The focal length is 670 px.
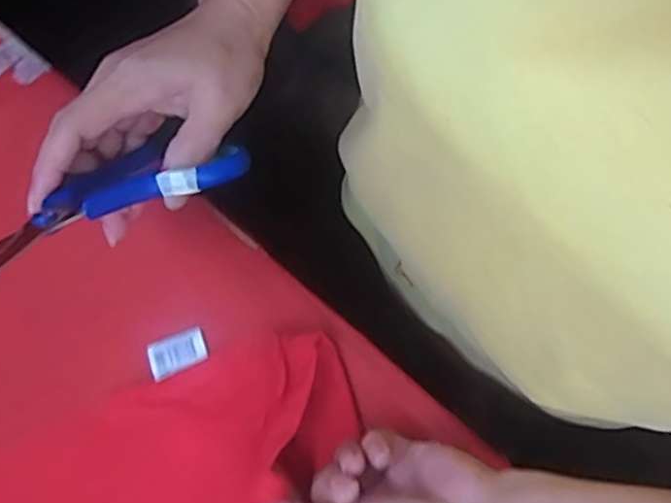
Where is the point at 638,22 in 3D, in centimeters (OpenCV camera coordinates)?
(8.1, -6.1, 17.2)

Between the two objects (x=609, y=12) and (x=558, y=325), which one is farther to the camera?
(x=558, y=325)

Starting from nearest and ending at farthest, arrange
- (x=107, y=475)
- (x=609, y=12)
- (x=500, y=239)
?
(x=609, y=12), (x=500, y=239), (x=107, y=475)

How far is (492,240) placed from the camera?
0.833 ft

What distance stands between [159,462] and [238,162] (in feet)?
0.587

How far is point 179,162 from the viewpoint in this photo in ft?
1.048

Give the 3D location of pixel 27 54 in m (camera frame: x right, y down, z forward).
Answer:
(-0.213, -0.138, 0.464)

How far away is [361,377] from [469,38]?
232 mm

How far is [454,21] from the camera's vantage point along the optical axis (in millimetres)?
206

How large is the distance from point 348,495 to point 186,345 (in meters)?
0.139

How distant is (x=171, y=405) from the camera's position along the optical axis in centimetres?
38.9

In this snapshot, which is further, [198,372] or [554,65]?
[198,372]

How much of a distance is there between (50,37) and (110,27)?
10.7cm

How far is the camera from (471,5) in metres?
0.200

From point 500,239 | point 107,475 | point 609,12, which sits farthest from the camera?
point 107,475

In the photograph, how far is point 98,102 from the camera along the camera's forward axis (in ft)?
1.015

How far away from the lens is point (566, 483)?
295mm

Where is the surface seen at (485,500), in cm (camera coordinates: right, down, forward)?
(6.6, 10.9, 29.5)

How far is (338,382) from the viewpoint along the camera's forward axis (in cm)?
38.0

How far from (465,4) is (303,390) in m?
0.231

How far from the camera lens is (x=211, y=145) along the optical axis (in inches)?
12.75

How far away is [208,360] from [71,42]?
3.011 feet

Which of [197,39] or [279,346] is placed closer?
[197,39]
